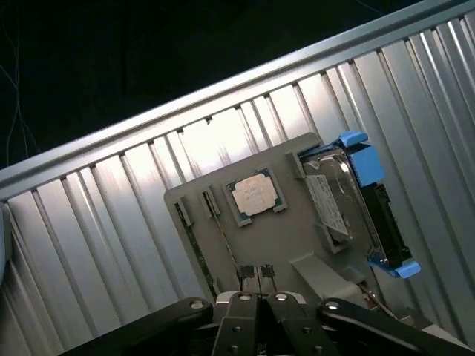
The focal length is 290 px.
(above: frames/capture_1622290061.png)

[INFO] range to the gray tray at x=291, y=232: 36.4 cm
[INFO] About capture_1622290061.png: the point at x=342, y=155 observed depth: 22.2 cm
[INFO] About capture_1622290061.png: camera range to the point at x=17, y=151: 115.7 cm
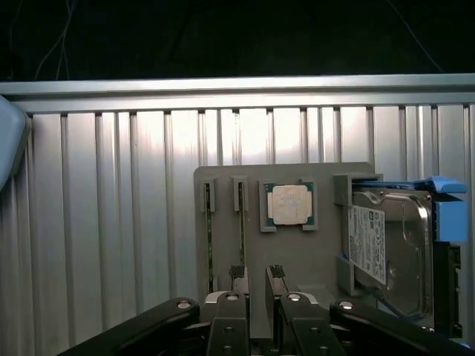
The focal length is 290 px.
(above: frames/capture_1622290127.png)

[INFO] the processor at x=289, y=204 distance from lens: 32.0 cm
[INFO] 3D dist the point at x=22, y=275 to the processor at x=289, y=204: 31.7 cm
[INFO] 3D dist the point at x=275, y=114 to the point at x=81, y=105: 22.5 cm
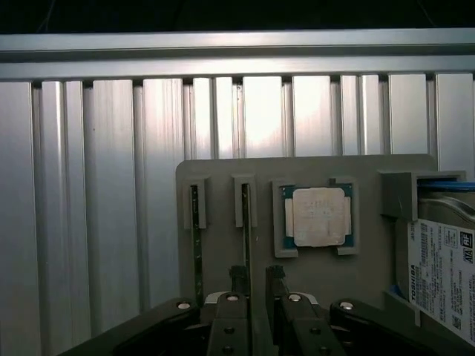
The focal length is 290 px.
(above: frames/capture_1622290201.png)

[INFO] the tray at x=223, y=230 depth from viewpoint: 22.5 cm
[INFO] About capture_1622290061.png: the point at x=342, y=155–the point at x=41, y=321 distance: 40.8 cm
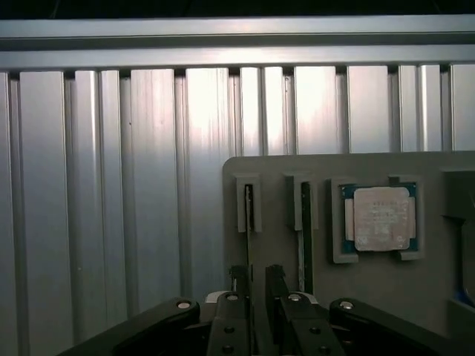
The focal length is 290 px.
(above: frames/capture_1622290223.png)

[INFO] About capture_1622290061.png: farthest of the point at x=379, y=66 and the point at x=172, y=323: the point at x=379, y=66
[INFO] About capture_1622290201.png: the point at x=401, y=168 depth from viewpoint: 23.0 cm
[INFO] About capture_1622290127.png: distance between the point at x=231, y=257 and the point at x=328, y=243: 11.3 cm
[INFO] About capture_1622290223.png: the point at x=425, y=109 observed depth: 21.7 cm
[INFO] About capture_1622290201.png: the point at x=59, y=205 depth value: 23.0 cm
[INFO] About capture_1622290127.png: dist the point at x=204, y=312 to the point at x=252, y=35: 118.8 cm
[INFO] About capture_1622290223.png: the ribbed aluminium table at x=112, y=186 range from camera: 21.1 cm
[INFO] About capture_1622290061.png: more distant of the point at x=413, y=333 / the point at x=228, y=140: the point at x=228, y=140
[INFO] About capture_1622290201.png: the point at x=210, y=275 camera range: 22.5 cm
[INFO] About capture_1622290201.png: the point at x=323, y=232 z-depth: 21.4 cm
